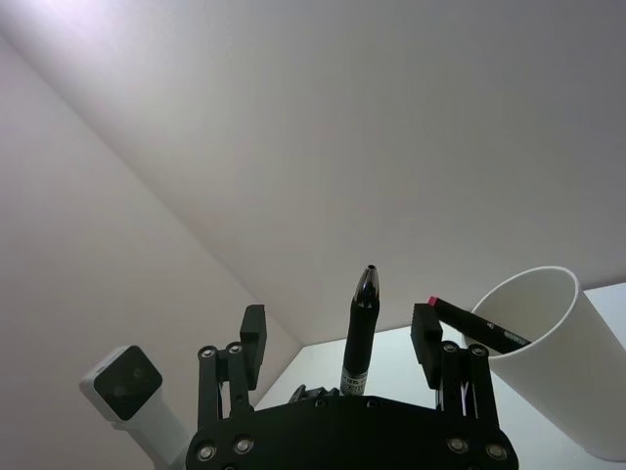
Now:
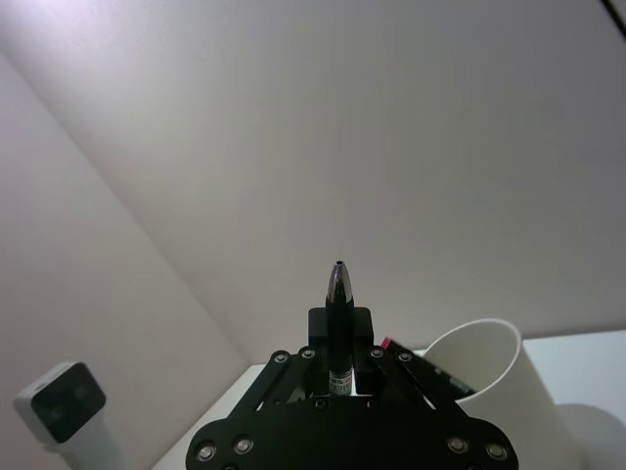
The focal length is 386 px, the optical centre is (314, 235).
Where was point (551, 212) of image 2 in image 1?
[603, 145]
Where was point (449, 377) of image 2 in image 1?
[503, 330]
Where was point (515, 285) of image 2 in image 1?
[569, 231]
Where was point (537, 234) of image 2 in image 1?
[589, 171]
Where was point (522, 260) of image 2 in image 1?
[575, 203]
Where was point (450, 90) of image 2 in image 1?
[474, 27]
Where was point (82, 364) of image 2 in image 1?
[136, 348]
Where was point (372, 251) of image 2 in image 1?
[410, 215]
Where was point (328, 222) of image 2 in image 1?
[361, 192]
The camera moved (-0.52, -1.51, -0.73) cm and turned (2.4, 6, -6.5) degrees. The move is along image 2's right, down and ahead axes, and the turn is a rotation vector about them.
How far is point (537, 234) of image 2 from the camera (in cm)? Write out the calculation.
In image 1: (589, 171)
Lens distortion: small
Corrected for the turn = (589, 171) rotated by (-2.4, -6, 6.5) degrees = (535, 218)
Shift in y = 218 − 234 = -16 px
Pixels from centre = 218 − 235 = -17 px
Depth = (focal length × move down − pixels from centre × move ahead) / shift = (386 × (-1.51) − (-17) × (-0.73)) / (-16) = (-582.86 − 12.41) / (-16) = -595.27 / (-16) = 37.2 cm
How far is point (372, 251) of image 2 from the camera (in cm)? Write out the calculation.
In image 1: (410, 215)
Lens distortion: small
Corrected for the turn = (410, 215) rotated by (-2.4, -6, 6.5) degrees = (369, 240)
Shift in y = 240 − 251 = -11 px
Pixels from centre = 240 − 235 = 5 px
Depth = (focal length × move down − pixels from centre × move ahead) / shift = (386 × (-1.51) − 5 × (-0.73)) / (-11) = (-582.86 − (-3.65)) / (-11) = -579.21 / (-11) = 52.7 cm
